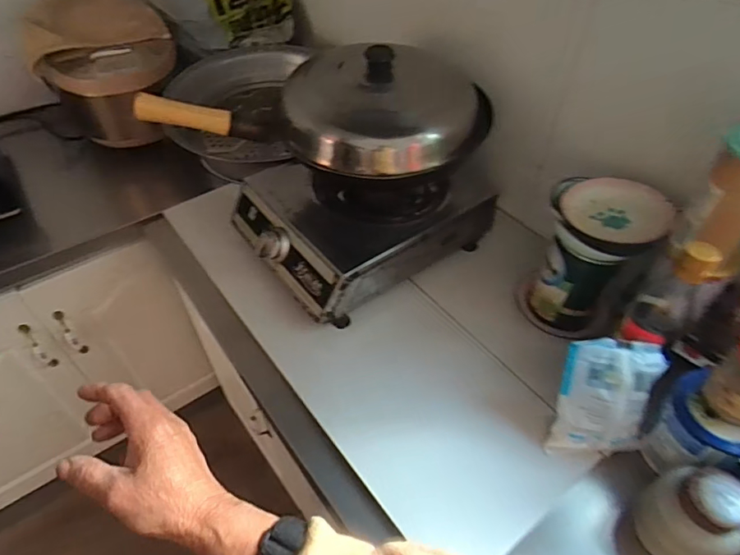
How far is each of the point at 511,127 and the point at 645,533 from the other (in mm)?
653

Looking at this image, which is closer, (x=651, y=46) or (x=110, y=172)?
(x=651, y=46)

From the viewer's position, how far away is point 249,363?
73.0 cm

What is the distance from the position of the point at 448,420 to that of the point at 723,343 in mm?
388

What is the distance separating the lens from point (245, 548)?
1.028ft

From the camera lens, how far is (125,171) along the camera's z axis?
3.930ft

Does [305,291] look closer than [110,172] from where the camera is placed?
Yes

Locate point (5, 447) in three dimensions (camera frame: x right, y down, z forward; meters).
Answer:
(-0.692, 0.322, 0.928)

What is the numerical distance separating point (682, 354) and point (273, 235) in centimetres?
58.7

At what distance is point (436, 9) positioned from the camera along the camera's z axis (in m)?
0.951

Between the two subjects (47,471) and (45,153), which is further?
(45,153)

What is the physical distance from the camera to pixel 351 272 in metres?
0.682

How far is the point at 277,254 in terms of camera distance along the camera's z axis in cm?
75.2

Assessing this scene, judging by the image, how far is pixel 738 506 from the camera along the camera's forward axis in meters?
0.490

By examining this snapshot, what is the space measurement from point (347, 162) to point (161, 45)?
56.3cm

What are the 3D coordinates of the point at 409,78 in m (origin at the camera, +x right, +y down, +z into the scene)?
(0.059, -0.297, 0.728)

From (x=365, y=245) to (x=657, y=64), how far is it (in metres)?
0.536

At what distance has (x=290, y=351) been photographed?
81.7 centimetres

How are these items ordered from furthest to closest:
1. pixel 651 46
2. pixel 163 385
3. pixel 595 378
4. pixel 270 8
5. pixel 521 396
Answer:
pixel 163 385
pixel 270 8
pixel 651 46
pixel 521 396
pixel 595 378

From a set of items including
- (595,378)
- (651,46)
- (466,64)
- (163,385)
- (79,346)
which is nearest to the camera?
(595,378)

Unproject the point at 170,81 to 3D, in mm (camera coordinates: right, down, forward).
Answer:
(-412, -404, 1008)

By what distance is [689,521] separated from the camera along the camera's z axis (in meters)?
0.507

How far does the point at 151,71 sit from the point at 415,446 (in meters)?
0.865
